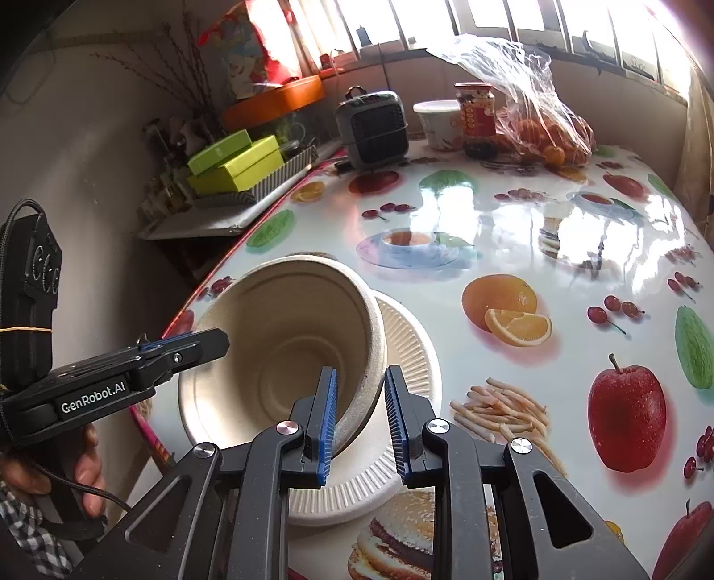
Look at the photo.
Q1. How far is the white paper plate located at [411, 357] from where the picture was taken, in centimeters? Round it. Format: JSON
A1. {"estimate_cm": 16}

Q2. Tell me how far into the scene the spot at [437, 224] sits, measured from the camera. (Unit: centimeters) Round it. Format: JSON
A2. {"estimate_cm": 29}

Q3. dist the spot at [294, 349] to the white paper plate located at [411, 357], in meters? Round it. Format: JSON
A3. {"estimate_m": 0.08}

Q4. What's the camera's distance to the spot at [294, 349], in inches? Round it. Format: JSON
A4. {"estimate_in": 7}

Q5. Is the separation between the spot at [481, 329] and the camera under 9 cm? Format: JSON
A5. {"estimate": false}

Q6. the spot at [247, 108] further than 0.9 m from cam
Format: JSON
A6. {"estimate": false}

